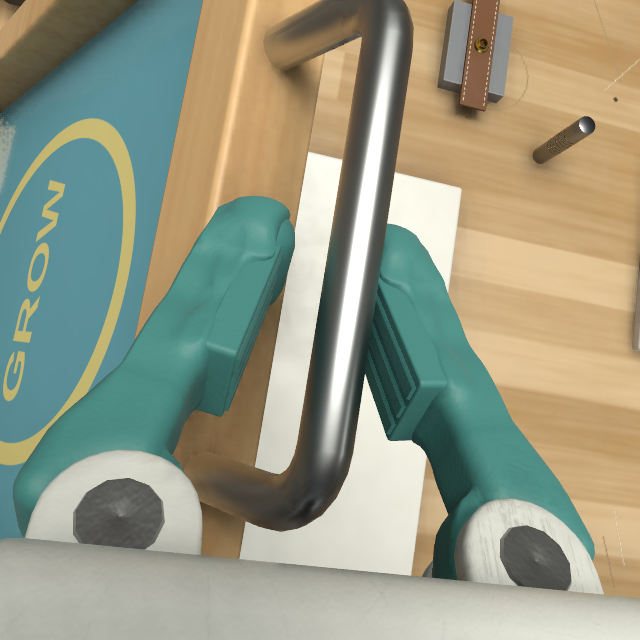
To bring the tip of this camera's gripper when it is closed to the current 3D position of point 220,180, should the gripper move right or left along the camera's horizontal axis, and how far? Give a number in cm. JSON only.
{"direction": "left", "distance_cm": 2.1}

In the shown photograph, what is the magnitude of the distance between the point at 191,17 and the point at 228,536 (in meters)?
0.18

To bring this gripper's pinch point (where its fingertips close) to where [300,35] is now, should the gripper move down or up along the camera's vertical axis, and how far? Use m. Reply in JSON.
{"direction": "up", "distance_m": 0.048}

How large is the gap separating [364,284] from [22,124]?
325mm

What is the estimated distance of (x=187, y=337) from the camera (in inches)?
3.36

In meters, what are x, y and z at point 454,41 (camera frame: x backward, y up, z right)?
(-0.525, 0.252, 0.122)

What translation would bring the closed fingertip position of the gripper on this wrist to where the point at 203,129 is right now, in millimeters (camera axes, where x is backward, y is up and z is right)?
(-13, 31, -26)

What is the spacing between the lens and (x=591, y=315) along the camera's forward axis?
0.54 meters

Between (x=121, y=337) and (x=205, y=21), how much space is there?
10.2 centimetres

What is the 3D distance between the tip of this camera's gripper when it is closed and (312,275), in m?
0.35

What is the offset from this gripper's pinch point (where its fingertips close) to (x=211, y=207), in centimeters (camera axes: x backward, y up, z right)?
(-0.4, 1.1, -2.3)

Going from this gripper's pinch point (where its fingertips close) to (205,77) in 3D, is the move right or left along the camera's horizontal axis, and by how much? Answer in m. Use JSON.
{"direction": "left", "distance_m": 0.027}

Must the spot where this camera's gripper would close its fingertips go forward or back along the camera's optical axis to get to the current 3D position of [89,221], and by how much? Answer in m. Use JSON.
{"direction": "forward", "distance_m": 0.115}

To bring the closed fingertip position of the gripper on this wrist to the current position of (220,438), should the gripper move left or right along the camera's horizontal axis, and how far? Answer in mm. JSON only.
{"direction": "left", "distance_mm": 21}

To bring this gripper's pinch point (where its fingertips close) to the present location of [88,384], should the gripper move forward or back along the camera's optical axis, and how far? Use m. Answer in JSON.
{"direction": "forward", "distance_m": 0.083}

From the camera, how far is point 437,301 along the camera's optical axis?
109 millimetres

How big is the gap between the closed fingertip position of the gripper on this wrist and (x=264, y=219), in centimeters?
2.0

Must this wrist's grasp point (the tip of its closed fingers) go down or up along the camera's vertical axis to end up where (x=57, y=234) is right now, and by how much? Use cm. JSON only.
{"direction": "up", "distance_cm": 2.5}

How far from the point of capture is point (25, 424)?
0.790 ft

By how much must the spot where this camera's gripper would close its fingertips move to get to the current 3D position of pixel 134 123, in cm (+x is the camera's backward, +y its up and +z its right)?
(-10.2, 6.2, -7.1)
